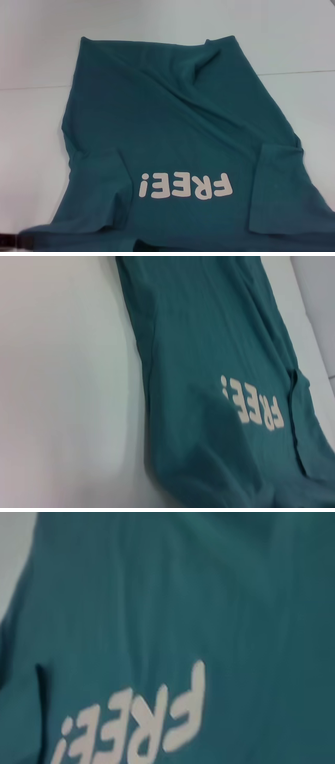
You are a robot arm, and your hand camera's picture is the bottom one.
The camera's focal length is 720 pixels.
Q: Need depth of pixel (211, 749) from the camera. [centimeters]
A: Roughly 36.6 centimeters from the viewpoint.
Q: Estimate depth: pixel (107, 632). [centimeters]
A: 52.3 centimeters or so.
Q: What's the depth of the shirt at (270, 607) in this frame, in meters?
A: 0.370 meters.
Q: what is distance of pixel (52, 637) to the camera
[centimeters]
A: It's roughly 61.1 centimeters from the lens.
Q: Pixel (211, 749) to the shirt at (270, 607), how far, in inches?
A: They're about 3.1 inches apart.
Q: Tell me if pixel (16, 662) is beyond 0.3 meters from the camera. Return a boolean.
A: True
